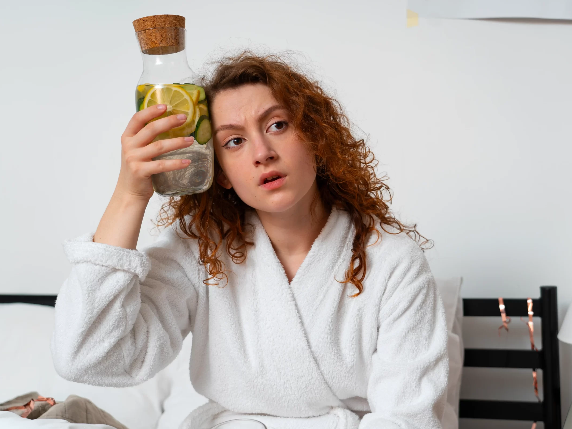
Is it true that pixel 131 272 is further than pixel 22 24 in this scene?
No

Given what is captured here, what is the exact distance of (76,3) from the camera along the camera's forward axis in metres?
2.08

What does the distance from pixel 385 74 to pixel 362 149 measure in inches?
25.5

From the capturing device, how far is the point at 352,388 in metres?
1.20

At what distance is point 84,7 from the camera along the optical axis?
207 cm

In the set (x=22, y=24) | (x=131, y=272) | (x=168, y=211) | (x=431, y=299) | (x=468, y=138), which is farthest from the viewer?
(x=22, y=24)

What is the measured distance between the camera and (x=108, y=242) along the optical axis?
965 mm

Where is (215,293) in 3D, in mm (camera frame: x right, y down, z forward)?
(-152, 169, 1208)

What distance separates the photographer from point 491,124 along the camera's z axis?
69.0 inches

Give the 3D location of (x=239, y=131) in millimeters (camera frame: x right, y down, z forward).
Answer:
(-88, -157, 1056)

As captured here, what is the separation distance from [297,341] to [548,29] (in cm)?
125

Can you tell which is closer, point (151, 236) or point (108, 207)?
point (108, 207)

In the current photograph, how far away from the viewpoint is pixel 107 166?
2.09 m

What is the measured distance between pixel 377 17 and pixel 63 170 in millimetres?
1274

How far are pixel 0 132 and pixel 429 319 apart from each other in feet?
5.98

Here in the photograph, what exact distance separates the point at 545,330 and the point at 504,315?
119 millimetres

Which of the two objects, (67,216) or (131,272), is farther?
(67,216)

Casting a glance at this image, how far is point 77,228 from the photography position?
2.14 m

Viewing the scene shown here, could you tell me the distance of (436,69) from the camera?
5.84 feet

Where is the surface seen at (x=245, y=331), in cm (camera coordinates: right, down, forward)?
(-9, 25, 122)

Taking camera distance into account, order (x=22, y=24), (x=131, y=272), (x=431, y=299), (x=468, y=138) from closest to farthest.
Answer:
(x=131, y=272) < (x=431, y=299) < (x=468, y=138) < (x=22, y=24)

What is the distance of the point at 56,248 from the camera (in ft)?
7.16

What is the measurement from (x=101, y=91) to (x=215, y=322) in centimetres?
123
